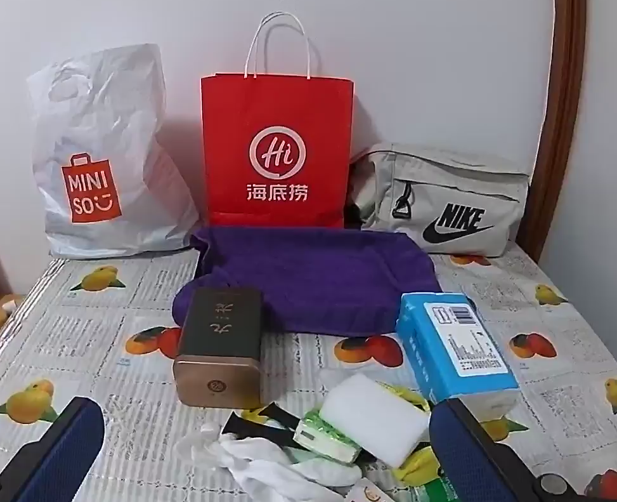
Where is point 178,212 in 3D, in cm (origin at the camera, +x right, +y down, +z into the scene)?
(-20.3, -6.2, 58.8)

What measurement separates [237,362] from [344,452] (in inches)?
4.82

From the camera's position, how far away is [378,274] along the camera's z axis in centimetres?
58.9

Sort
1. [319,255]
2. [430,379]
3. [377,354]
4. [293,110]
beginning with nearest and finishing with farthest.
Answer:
[430,379]
[377,354]
[293,110]
[319,255]

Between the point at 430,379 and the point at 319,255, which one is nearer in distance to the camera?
the point at 430,379

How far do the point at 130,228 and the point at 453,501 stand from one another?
0.537m

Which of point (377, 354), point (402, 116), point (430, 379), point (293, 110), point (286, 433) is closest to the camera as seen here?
point (286, 433)

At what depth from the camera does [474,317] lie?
42.7cm

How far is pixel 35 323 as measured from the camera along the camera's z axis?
0.419 metres

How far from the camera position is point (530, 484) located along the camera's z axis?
65 millimetres

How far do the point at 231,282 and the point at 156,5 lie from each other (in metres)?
0.504

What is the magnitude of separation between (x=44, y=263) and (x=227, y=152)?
0.519 meters

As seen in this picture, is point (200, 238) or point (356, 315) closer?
point (356, 315)

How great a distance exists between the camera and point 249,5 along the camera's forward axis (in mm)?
577

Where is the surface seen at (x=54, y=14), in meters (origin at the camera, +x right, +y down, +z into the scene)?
(-0.446, -0.455, 0.508)

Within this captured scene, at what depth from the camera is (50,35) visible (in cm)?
52.4

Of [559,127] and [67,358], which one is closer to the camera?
[67,358]

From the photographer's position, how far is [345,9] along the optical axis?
604mm

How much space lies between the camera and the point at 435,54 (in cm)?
66.1

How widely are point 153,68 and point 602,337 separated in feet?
3.053

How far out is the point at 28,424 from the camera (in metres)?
0.287

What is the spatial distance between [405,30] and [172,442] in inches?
29.17

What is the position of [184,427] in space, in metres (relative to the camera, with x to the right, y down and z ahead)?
(-0.115, 0.166, 0.329)
